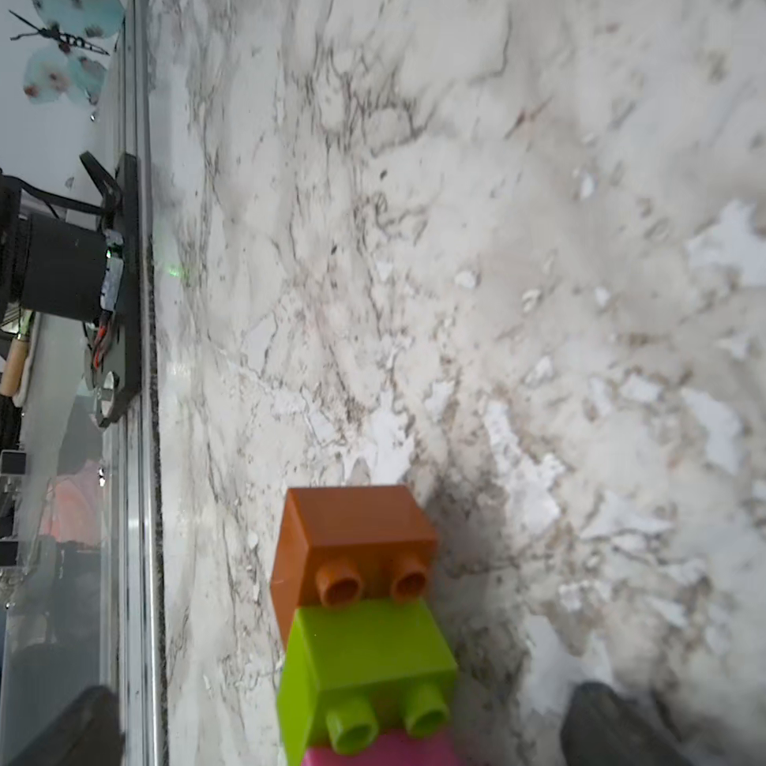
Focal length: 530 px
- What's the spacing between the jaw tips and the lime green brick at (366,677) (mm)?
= 9
